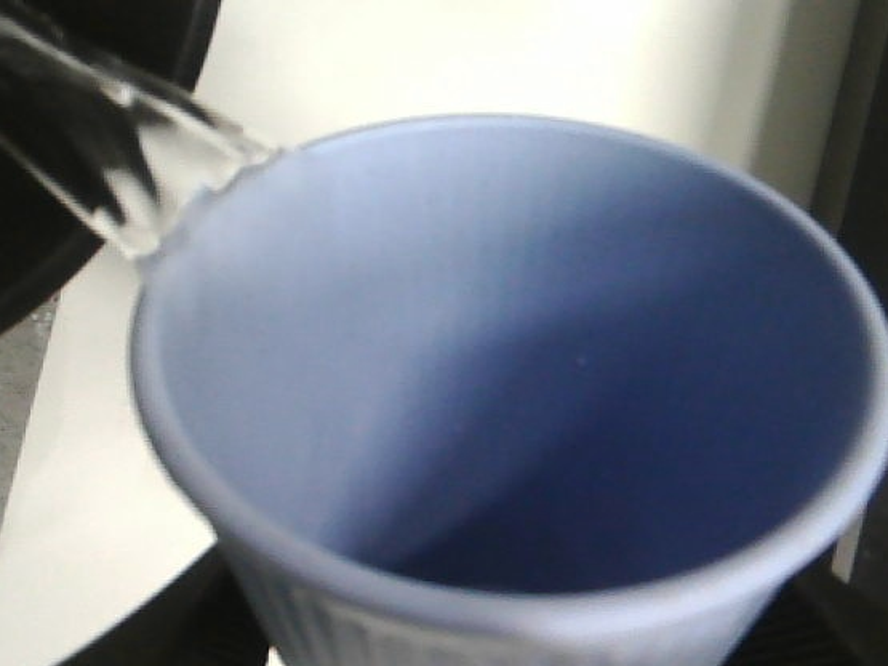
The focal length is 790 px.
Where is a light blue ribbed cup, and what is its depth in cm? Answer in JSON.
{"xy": [511, 396], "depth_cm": 14.4}
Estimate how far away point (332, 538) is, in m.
0.138
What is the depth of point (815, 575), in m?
0.095
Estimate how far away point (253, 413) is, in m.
0.114
